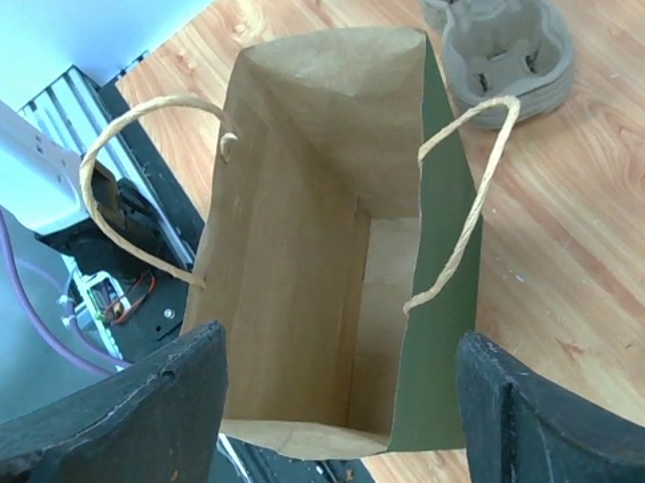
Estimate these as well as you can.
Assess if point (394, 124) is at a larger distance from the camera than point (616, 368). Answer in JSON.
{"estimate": false}
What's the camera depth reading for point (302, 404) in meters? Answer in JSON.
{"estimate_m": 0.415}
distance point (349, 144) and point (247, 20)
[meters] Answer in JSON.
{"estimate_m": 0.372}
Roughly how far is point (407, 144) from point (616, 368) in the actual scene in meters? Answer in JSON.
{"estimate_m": 0.254}
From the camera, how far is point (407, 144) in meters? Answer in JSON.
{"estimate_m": 0.413}
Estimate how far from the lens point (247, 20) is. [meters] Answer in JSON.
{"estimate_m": 0.717}
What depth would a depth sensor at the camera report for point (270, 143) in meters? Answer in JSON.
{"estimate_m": 0.372}
